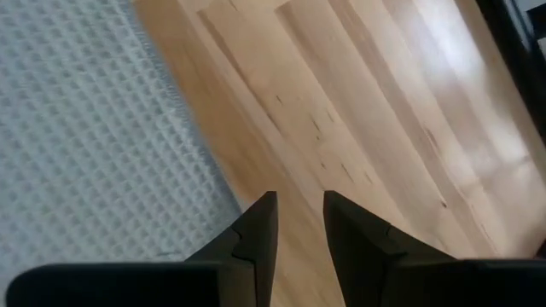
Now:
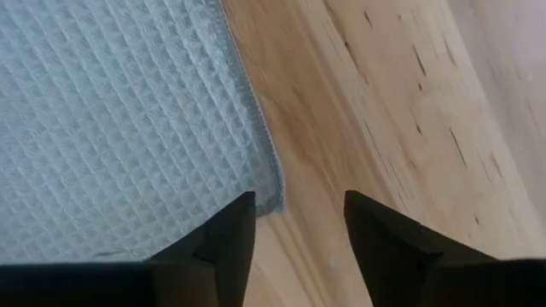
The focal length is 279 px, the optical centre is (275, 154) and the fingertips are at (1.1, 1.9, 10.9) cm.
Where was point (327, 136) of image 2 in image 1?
[267, 178]
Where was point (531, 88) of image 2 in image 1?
[375, 132]
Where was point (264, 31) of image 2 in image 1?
[215, 112]
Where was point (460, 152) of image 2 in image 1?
[350, 177]
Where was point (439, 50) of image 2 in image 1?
[324, 115]
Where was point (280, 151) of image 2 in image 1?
[237, 194]
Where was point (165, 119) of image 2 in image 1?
[144, 183]
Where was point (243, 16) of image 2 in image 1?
[199, 104]
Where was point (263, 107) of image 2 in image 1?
[220, 165]
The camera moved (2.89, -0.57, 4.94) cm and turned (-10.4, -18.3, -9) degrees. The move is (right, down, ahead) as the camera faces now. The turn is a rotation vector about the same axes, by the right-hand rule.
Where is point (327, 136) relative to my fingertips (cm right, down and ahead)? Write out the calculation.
In image 1: (267, 178)
Lens distortion: small
Corrected for the turn = (267, 178) rotated by (10.4, 18.3, 9) degrees = (359, 133)
Disparity in x = 359 − 327 = 32 px
Pixels from centre = 359 − 275 = 84 px
Depth = (focal length × move right − pixels from centre × move ahead) / disparity = (279 × 2.89 − 84 × 4.94) / 32 = (806.31 − 414.96) / 32 = 391.35 / 32 = 12.2 cm
Right of the camera = (x − centre x) × depth / focal length = (327 − 275) × 12.2 / 279 = 2.3 cm
Down from the camera = (y − centre y) × depth / focal length = (136 − 154) × 12.2 / 279 = -0.8 cm
From the fingertips = (right, down, depth) − fingertips = (2.3, -0.8, 12.2) − (1.1, 1.9, 10.9) = (1.2, -2.7, 1.3) cm
Between the fingers? no
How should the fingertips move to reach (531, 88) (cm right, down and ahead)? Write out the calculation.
In image 1: (375, 132)
Lens distortion: small, but the parallax is too slight for a reliable depth
Estimated depth ≈ 12.2 cm
Right of the camera = (x − centre x) × depth / focal length = (531 − 275) × 12.2 / 279 = 11.2 cm
Down from the camera = (y − centre y) × depth / focal length = (88 − 154) × 12.2 / 279 = -2.9 cm
From the fingertips = (right, down, depth) − fingertips = (11.2, -2.9, 12.2) − (1.1, 1.9, 10.9) = (10.1, -4.8, 1.3) cm
Between the fingers? no
